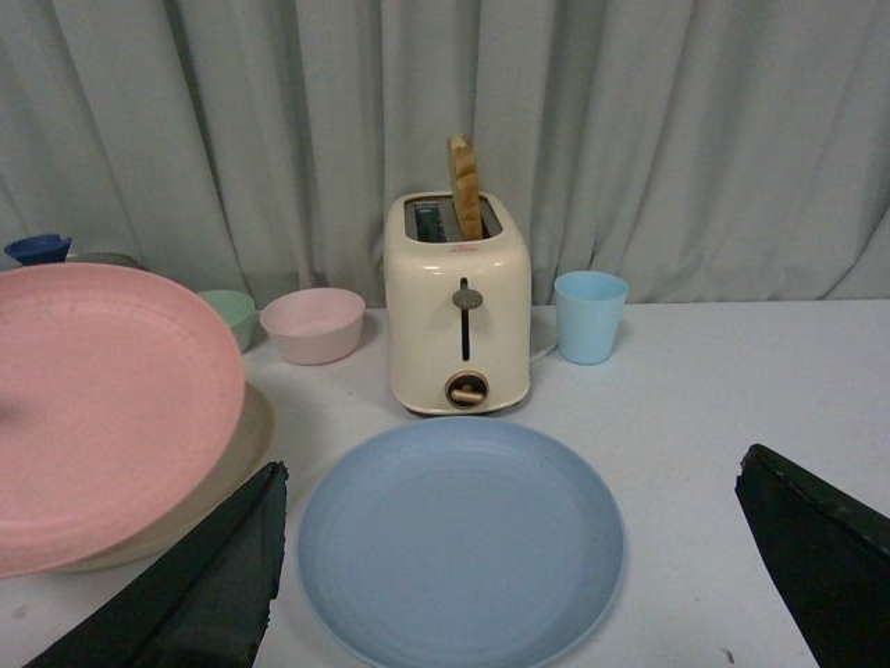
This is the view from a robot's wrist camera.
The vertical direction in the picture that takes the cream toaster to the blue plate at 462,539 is down.
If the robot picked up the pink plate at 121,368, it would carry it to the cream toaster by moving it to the right in the frame.
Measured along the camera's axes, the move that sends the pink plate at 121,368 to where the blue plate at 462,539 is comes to 251 millimetres to the right, 122 millimetres down and 11 millimetres back.
